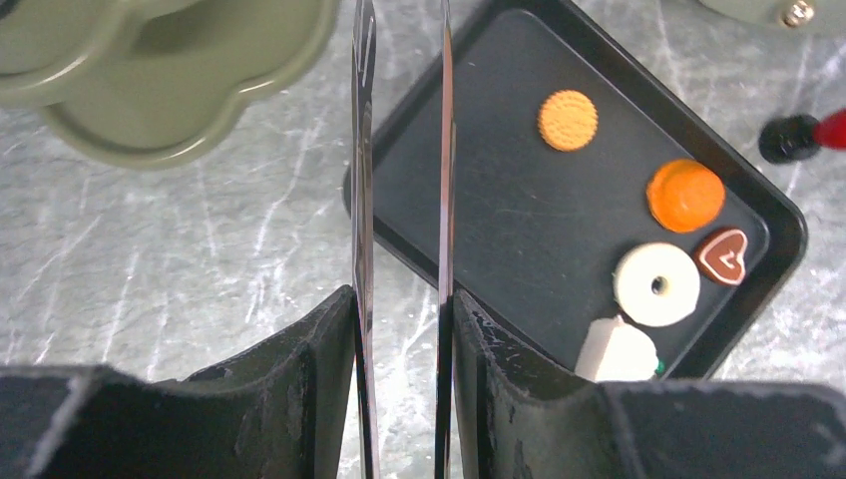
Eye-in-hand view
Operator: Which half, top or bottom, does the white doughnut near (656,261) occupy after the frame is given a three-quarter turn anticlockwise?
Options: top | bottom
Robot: bottom
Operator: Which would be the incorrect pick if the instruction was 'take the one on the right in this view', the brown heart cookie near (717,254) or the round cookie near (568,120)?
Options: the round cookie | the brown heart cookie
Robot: the round cookie
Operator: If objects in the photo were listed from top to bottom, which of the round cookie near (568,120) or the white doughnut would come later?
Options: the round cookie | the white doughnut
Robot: the white doughnut
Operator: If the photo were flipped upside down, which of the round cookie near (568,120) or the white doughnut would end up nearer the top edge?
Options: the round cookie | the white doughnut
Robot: the white doughnut
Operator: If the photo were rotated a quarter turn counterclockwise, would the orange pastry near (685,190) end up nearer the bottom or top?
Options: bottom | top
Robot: top
